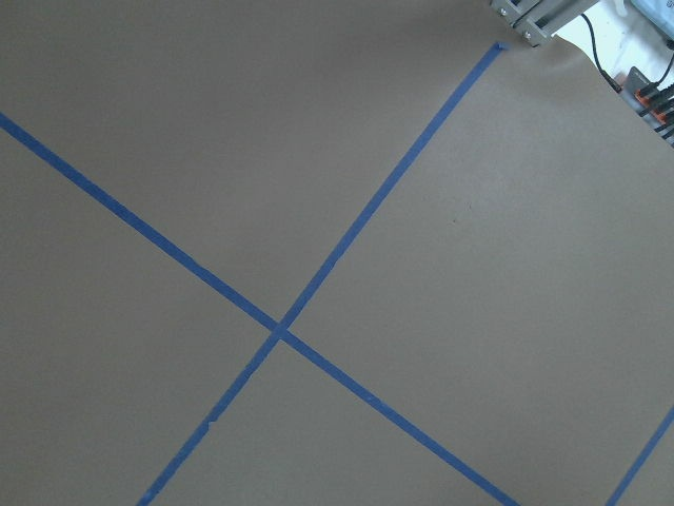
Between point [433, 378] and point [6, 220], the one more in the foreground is point [6, 220].
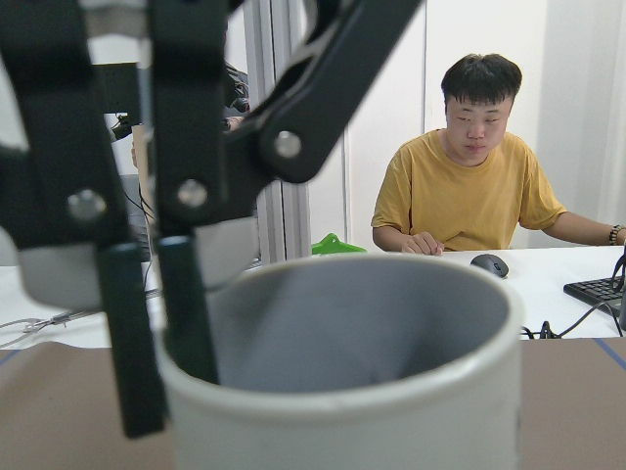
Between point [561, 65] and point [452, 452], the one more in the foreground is point [452, 452].
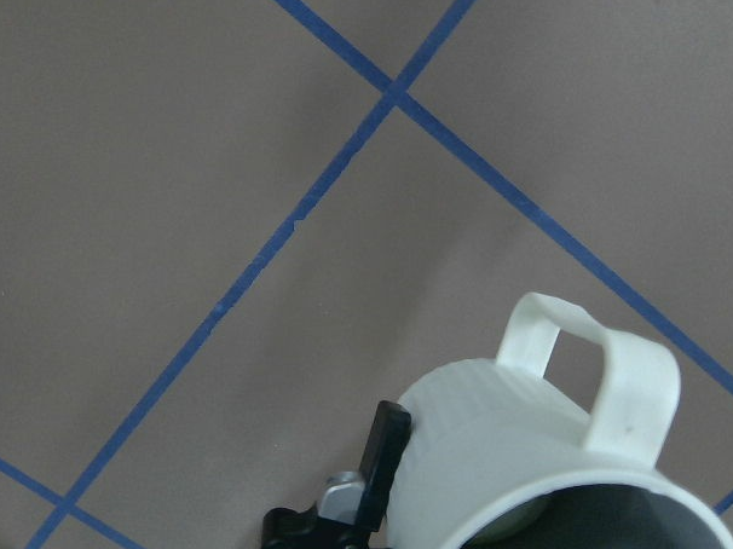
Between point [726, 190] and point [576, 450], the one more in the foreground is point [576, 450].
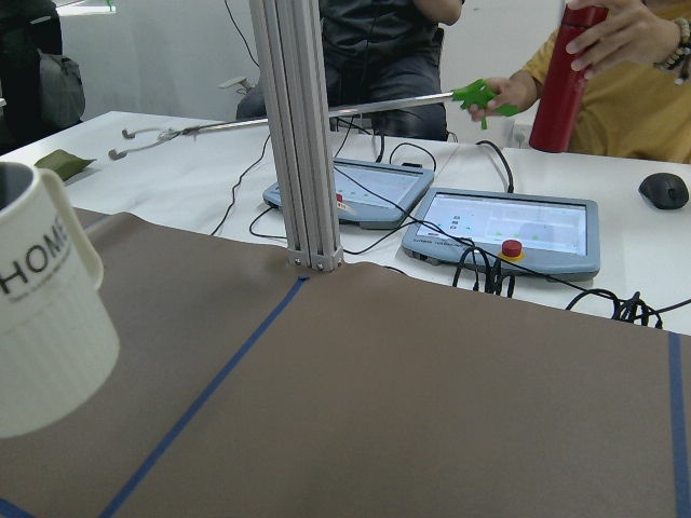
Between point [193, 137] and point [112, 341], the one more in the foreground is point [112, 341].
